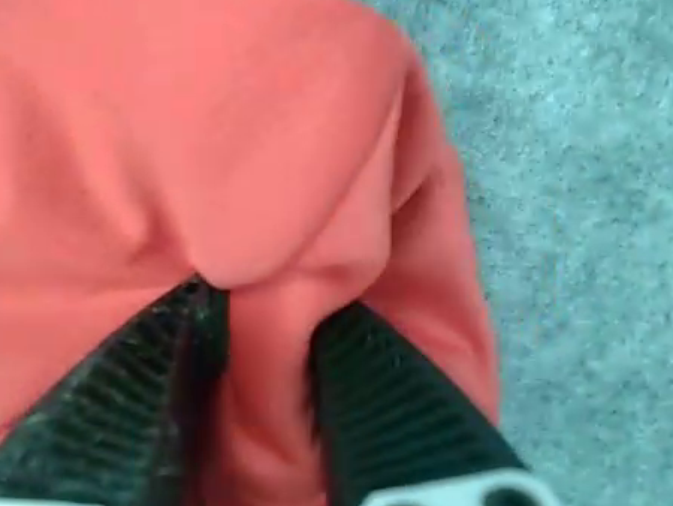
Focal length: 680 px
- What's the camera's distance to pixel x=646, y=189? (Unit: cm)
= 14.2
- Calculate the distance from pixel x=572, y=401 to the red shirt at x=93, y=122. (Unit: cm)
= 11.3
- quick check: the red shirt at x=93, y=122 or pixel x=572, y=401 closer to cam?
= red shirt at x=93, y=122
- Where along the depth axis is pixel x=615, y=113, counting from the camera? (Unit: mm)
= 137
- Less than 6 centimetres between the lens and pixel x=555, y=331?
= No
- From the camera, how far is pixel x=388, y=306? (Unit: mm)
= 129
